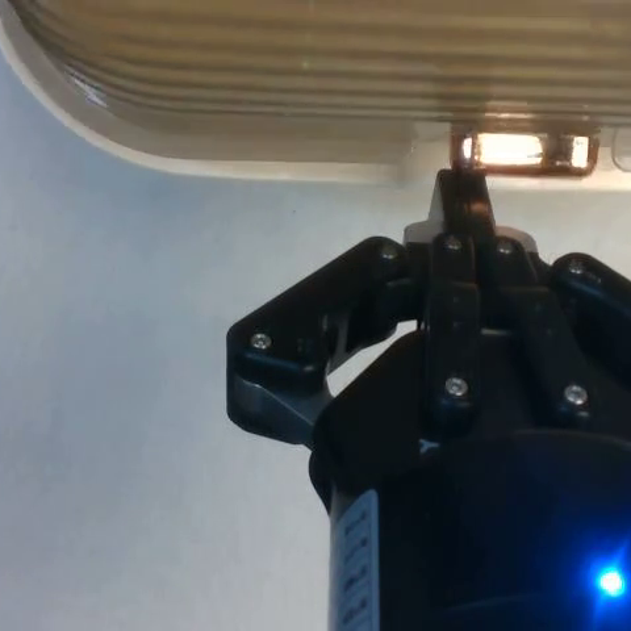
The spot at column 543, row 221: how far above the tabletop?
0.0cm
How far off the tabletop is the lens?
43.4cm
